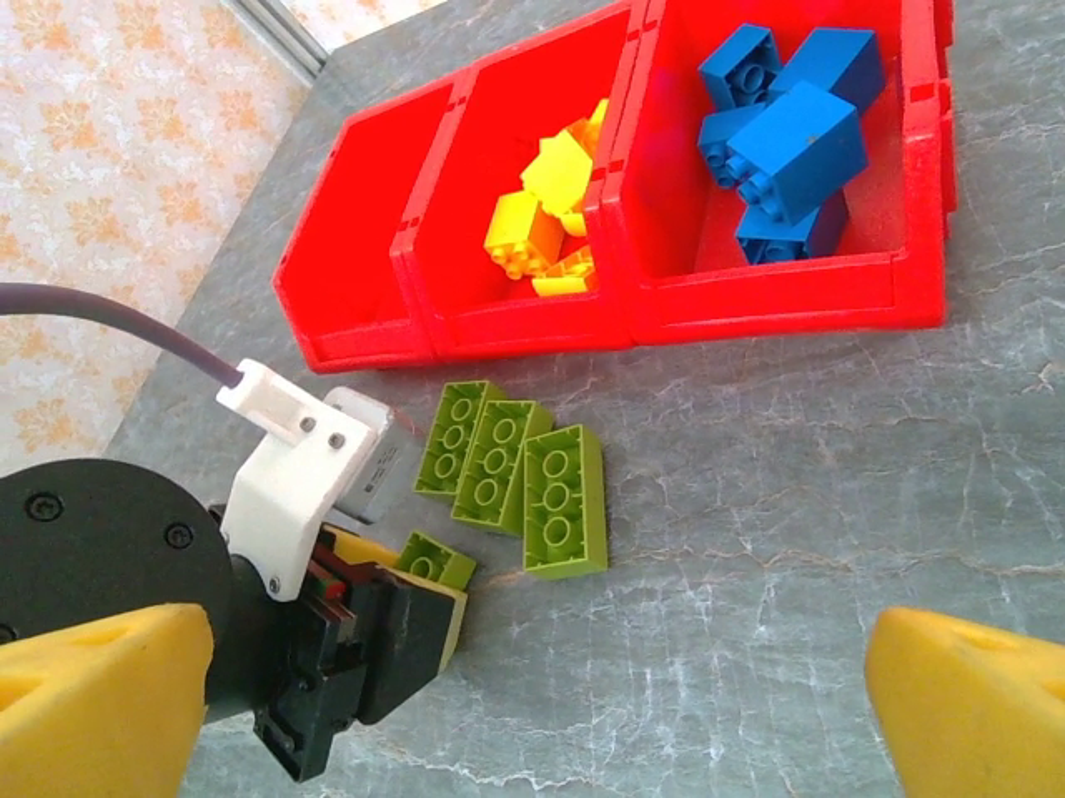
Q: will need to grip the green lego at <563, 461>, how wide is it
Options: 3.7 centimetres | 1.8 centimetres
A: 3.7 centimetres
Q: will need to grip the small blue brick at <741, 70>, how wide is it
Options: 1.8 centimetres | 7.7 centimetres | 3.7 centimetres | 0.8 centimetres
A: 3.7 centimetres
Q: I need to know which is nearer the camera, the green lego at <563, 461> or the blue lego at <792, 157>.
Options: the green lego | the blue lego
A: the blue lego
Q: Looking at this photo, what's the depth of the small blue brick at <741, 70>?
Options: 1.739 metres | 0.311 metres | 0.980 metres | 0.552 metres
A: 0.311 metres
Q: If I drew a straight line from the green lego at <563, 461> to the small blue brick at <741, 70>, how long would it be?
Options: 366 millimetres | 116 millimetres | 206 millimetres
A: 206 millimetres
